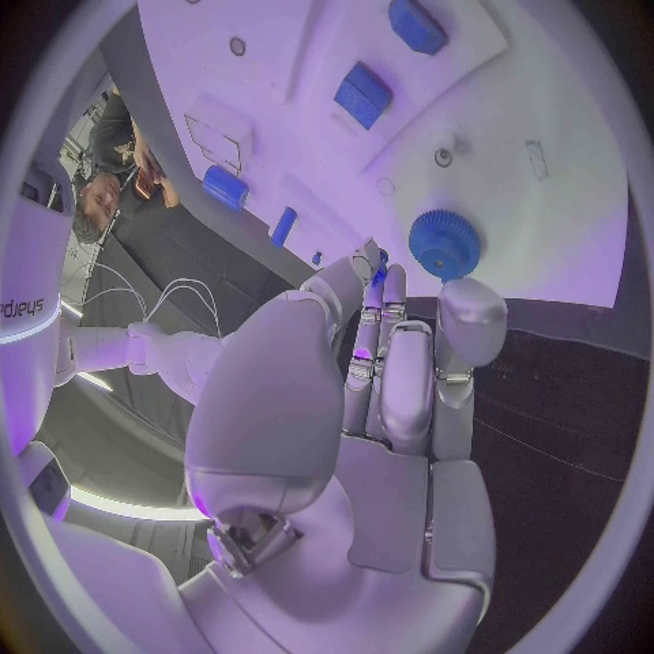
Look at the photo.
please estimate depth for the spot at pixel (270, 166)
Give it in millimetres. about 158 mm
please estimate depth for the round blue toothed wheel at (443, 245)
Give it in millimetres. about 122 mm
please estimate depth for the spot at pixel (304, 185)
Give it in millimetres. about 164 mm
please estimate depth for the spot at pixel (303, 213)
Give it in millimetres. about 191 mm
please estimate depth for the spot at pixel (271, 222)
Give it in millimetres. about 258 mm
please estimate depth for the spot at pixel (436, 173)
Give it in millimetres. about 91 mm
